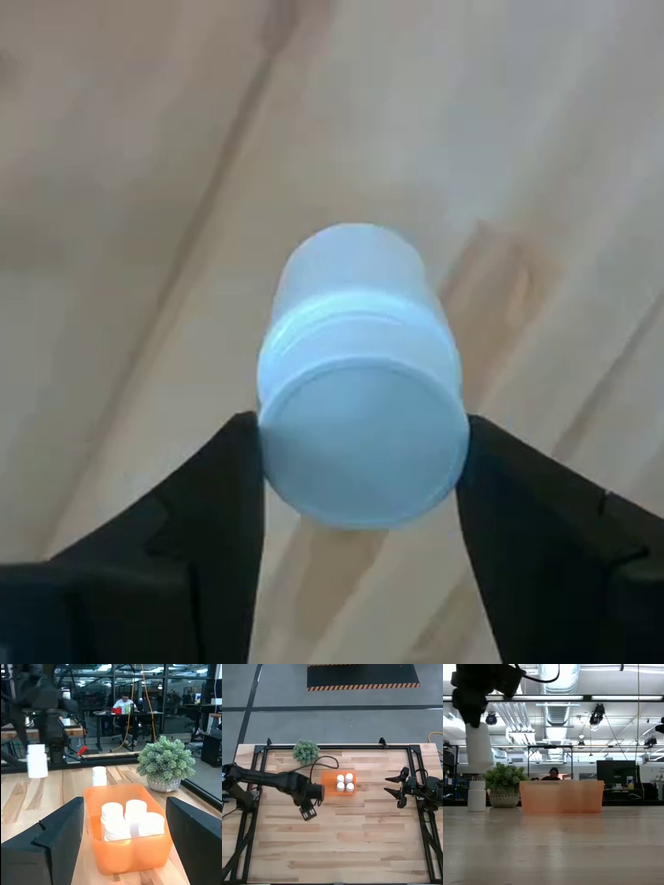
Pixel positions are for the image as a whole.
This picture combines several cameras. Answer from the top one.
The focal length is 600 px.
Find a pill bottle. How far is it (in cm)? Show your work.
Pixel: (360, 391)
Edges: (257, 390), (460, 364)
Span in the image = sqrt((460 - 257)^2 + (390 - 364)^2) = 205 px
Real span: about 3.5 cm
Distance from the camera = focal length * real span / span in the image = 600 * 3.5 / 205 = 10.2 cm
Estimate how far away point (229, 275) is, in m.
0.247
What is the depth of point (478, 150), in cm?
24.0
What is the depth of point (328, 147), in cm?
23.6
